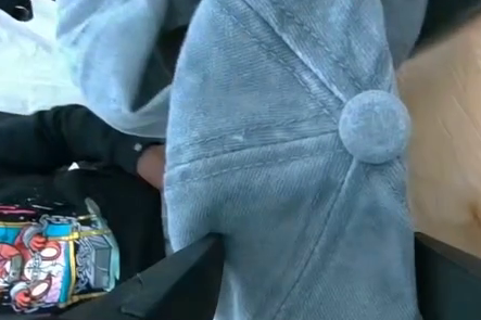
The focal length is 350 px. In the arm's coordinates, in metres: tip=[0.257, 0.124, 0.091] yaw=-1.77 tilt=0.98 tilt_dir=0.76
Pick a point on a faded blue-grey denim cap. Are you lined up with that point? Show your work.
Faded blue-grey denim cap: at (298, 206)
Spot straight below the gripper: (311, 246)
Error right in the picture ≈ 0.006 m, after correcting for the viewing angle (in raw pixels, the point is left of the landing spot)
Error up in the picture ≈ 0.011 m
Picture right, in the arm's axes = (cos(yaw), sin(yaw)) = (cos(-1.77), sin(-1.77)) = (-0.198, -0.980)
Picture up, in the arm's axes = (-sin(yaw), cos(yaw)) = (0.980, -0.198)
Move = error right × picture right + error up × picture up = 0.006 × (-0.198, -0.980) + 0.011 × (0.980, -0.198) = (0.010, -0.008) m
New position = tip + move = (0.257, 0.124) + (0.010, -0.008) = (0.267, 0.116) m
Distance to move = √(0.010² + (-0.008)²) = 0.013 m
Lined up (within 0.02 m)? 0.013 < 0.02, so yes
